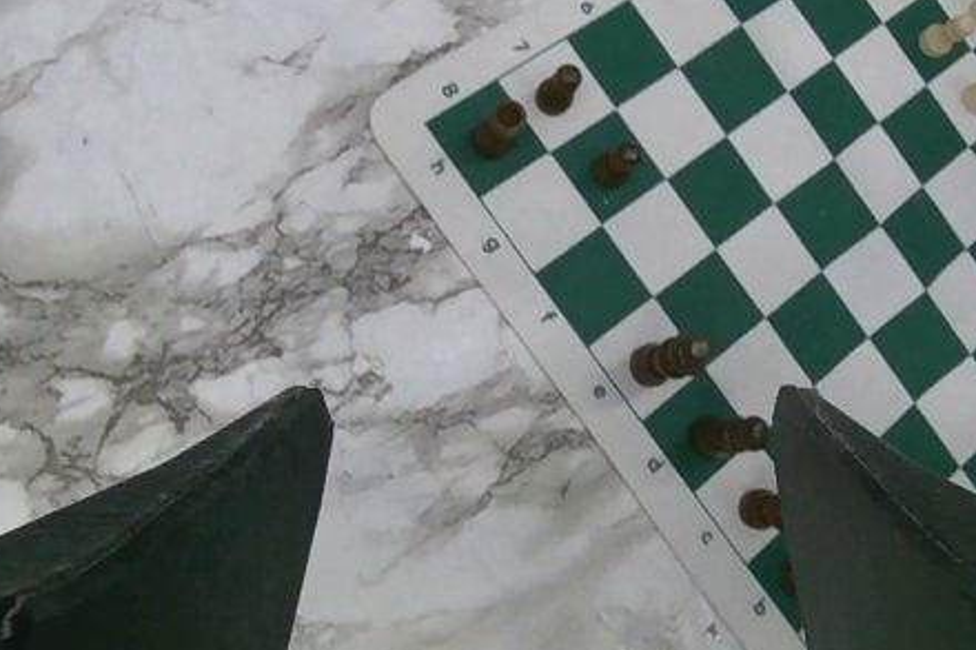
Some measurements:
Tell me the sideways offset of the board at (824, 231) relative to the end effector. Roughly is fine. Spell it out.
Answer: Right eleven centimetres
my fingertips and the dark brown pawn at (497, 131), less than 50 centimetres apart? Reply YES or NO.
Answer: YES
how much further does the gripper need to advance to be level with the board
Roughly is fine. Spell it out.
Answer: Twenty-two centimetres
